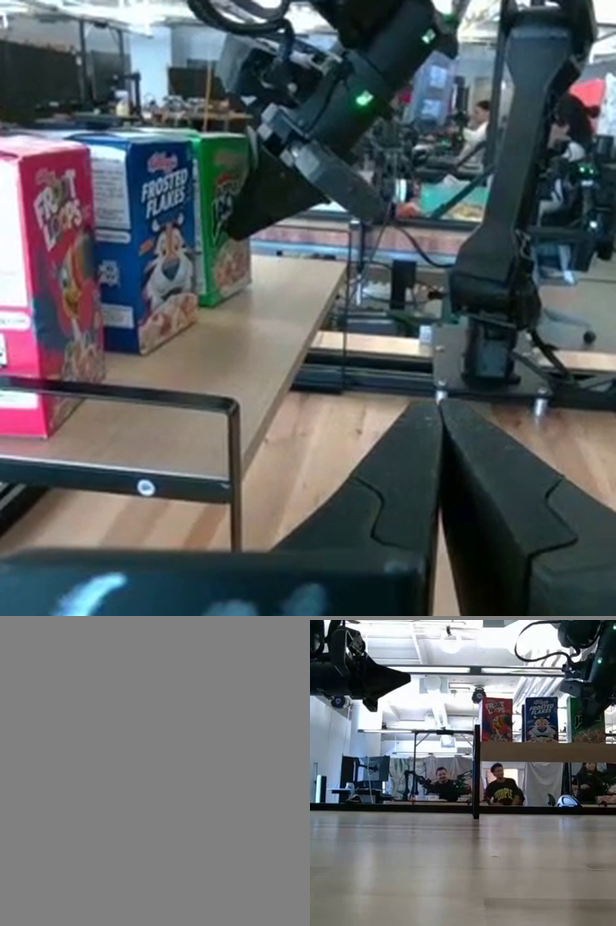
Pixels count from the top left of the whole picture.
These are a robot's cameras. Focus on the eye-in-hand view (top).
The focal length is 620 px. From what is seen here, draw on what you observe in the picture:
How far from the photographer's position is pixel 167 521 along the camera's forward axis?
0.466 metres

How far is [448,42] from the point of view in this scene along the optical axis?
42.8cm

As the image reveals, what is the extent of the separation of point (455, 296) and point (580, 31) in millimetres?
288

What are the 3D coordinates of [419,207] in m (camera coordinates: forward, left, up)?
(1.867, -0.340, 0.308)

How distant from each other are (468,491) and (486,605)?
1.4 cm

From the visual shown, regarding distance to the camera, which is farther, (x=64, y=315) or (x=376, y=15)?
(x=376, y=15)

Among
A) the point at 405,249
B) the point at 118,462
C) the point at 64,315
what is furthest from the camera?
the point at 405,249

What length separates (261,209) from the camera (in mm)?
462

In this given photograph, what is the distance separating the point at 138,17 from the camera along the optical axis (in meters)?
4.520

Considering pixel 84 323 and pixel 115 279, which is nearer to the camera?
pixel 84 323

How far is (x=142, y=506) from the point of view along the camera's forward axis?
48.4cm

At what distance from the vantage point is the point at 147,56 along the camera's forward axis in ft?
15.321

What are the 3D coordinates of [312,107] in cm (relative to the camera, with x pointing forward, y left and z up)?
(41.9, -0.4, 13.4)

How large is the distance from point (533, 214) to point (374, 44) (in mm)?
321

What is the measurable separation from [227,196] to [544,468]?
0.407 metres

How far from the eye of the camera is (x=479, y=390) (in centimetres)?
65.2

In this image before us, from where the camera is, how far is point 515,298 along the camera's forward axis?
0.616m
